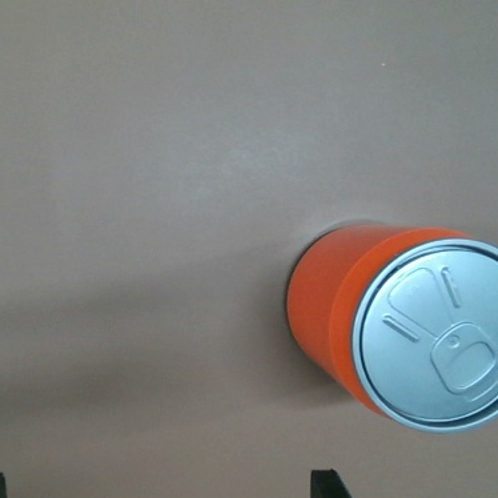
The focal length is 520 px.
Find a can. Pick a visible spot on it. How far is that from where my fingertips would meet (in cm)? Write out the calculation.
Where the fingertips would meet: at (159, 478), depth: about 16.4 cm
Can: at (422, 318), depth: about 42.8 cm
Ahead = object depth - fingertip depth = 42.8 - 16.4 = 26.4 cm
Right of the fingertips: about 20.2 cm
Down from the fingertips: about -3.7 cm
Straight-line distance = sqrt(ahead^2 + right^2 + down^2) = sqrt(26.4^2 + 20.2^2 + (-3.7)^2) = 33.4 cm
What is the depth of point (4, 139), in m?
0.579
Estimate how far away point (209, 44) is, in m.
0.574
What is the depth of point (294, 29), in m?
0.576
